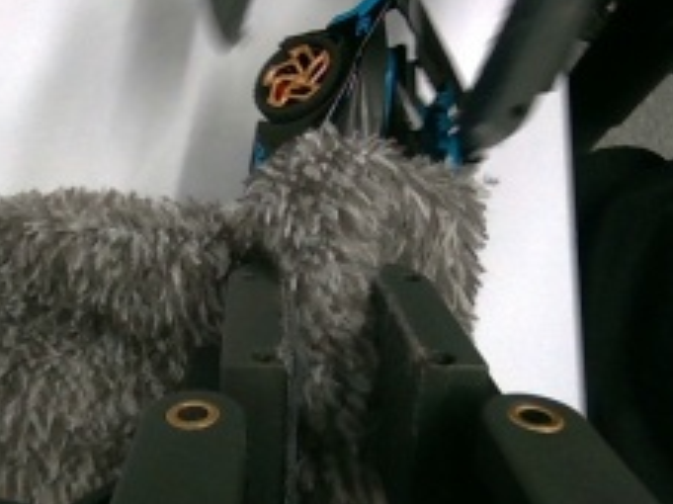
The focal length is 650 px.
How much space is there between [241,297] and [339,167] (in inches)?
1.11

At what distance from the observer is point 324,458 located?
8.9 cm

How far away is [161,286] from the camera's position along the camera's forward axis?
106 mm

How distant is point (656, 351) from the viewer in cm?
29.5

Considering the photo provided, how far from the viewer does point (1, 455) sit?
0.325 ft

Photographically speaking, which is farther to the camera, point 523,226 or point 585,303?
point 585,303

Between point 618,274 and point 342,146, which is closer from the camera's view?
point 342,146

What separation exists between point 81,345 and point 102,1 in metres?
0.126

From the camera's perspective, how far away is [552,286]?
21.2 cm

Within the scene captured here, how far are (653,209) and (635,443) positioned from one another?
0.121 metres

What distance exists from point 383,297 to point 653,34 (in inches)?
17.21

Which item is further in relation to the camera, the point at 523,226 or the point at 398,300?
the point at 523,226

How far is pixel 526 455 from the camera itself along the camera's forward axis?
0.065 meters

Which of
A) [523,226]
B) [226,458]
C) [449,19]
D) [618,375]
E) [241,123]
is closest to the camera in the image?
[226,458]

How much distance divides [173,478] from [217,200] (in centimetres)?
12.8

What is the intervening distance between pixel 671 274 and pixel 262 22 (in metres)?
0.222

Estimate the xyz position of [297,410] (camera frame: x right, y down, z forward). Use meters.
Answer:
(-0.006, 0.022, 0.090)

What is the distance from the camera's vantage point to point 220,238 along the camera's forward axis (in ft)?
0.354

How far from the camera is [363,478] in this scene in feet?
0.294

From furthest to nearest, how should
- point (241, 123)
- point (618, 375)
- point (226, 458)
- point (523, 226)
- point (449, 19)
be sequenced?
point (618, 375)
point (449, 19)
point (523, 226)
point (241, 123)
point (226, 458)

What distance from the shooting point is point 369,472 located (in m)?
0.090

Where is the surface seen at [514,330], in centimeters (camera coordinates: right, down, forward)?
(5.3, 2.4, 20.0)

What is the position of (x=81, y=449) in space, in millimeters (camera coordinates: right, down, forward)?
(-42, 32, 100)
